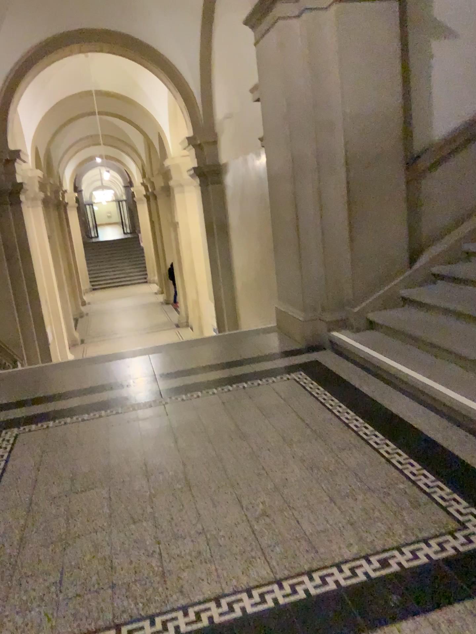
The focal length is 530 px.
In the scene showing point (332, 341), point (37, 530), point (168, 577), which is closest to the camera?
point (168, 577)

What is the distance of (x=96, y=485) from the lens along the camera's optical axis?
2.81m

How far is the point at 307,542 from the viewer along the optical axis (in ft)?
7.13

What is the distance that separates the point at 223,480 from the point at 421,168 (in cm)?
337

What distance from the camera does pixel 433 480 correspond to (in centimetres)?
252

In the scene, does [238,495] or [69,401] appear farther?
[69,401]

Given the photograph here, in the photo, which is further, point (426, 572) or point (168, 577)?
point (168, 577)

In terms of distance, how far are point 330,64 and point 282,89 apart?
0.45m

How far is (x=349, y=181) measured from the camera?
4391 millimetres

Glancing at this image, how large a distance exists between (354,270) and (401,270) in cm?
46

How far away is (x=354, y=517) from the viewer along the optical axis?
2303mm

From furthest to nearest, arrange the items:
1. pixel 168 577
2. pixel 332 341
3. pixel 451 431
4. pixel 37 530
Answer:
pixel 332 341
pixel 451 431
pixel 37 530
pixel 168 577

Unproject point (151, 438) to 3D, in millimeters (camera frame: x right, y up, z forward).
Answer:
(-543, -814, 3340)

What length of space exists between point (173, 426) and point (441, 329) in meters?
2.10

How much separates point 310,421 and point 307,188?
2.13 meters

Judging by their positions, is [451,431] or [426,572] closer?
[426,572]

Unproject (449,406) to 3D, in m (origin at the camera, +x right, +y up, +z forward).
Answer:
(1.27, -0.58, 3.16)

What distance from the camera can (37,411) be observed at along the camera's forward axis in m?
4.03

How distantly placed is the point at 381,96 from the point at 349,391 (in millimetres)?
2408

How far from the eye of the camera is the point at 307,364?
447 cm

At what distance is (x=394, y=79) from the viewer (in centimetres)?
431

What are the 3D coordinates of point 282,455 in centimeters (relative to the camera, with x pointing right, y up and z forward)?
(25, -81, 293)

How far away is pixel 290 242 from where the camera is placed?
489cm
